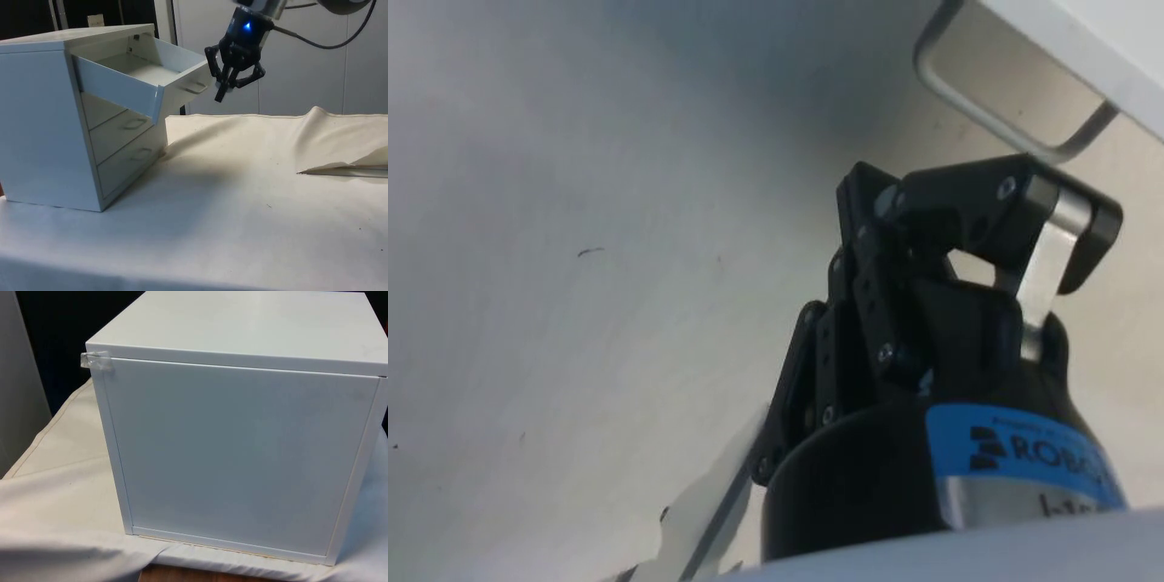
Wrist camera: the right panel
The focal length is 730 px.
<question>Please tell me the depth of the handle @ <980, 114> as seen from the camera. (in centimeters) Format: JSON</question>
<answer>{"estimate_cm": 45.2}</answer>
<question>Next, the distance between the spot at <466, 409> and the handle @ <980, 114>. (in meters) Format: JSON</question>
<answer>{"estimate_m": 0.364}</answer>
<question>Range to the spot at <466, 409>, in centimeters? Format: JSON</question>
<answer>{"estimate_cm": 46.0}</answer>
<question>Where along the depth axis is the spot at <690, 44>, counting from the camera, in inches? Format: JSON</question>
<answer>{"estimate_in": 16.7}</answer>
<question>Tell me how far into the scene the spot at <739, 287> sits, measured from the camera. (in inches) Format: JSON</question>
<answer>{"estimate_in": 18.4}</answer>
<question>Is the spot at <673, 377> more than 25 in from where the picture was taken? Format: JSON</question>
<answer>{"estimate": false}</answer>
